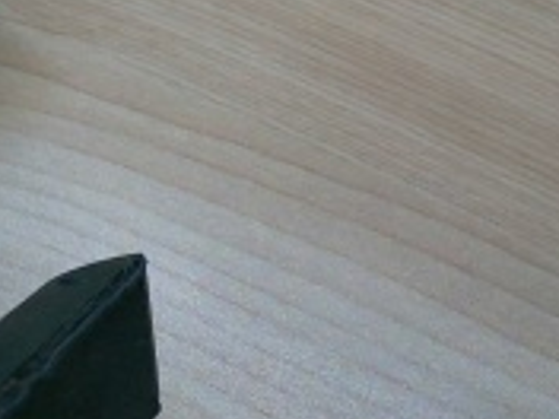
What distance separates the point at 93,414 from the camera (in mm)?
78

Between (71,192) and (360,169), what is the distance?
0.064m

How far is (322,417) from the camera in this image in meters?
0.131

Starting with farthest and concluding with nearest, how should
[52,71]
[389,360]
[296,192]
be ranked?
[52,71], [296,192], [389,360]

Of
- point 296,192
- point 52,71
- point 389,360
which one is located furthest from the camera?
point 52,71

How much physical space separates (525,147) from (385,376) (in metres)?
0.066

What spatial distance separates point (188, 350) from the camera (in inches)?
5.49

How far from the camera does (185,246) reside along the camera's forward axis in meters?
0.151

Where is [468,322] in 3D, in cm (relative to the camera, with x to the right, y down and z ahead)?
(3.9, 2.3, 13.8)

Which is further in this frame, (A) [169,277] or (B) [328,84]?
(B) [328,84]

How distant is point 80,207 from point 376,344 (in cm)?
7.0

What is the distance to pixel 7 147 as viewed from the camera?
0.546 feet

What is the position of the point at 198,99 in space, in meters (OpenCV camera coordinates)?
(-0.018, -0.026, 0.171)

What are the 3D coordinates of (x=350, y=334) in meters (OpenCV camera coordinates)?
(0.015, 0.026, 0.139)

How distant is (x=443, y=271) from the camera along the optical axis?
0.145 metres

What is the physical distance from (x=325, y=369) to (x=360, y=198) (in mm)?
40

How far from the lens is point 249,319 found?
0.142 metres

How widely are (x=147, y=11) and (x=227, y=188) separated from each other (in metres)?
0.059

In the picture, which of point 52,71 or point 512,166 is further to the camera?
point 52,71

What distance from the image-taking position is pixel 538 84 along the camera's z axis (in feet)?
0.555

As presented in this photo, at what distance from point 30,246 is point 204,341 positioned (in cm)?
4.3

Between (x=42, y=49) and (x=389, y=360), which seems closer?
(x=389, y=360)

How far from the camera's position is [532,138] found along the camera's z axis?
0.528ft
